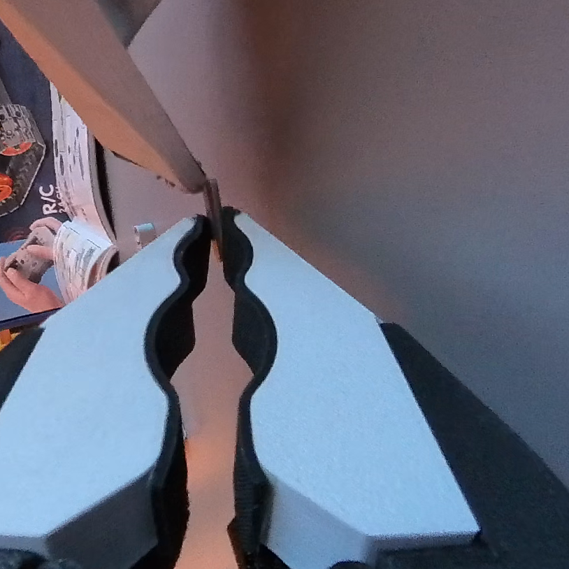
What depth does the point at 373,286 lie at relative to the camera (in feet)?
0.416

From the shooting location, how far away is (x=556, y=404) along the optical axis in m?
0.095

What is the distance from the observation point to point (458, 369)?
0.364 ft

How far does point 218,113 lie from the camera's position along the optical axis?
17.4 cm

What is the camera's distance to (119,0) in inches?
4.09

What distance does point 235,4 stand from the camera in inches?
6.00
